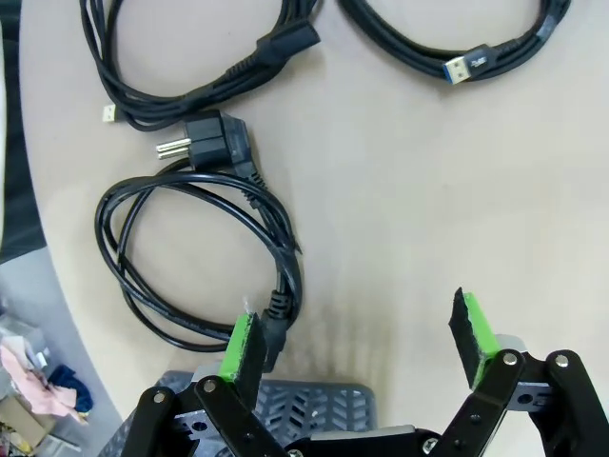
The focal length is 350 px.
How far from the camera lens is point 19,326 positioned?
1.665m

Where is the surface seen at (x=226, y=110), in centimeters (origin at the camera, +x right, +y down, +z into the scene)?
(-5.0, -7.8, 20.7)

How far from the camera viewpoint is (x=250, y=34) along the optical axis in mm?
188

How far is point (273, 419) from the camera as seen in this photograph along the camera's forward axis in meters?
0.232

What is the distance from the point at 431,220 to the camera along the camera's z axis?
8.36 inches

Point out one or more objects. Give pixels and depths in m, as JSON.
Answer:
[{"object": "round plug", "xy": [211, 148], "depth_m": 0.183}]

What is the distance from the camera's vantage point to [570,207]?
19.3 centimetres

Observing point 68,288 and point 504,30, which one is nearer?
point 504,30

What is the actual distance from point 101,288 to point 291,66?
246 mm

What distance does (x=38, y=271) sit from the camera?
154.3 cm

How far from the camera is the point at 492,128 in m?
0.187

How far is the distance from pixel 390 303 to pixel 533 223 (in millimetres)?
117

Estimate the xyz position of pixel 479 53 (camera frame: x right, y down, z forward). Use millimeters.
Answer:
(93, -97, 152)

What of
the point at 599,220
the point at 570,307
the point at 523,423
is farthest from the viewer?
the point at 523,423

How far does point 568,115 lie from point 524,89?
0.039 metres

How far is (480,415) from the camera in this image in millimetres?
70

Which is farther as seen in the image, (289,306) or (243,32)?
(289,306)

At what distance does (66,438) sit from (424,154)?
145.78 inches
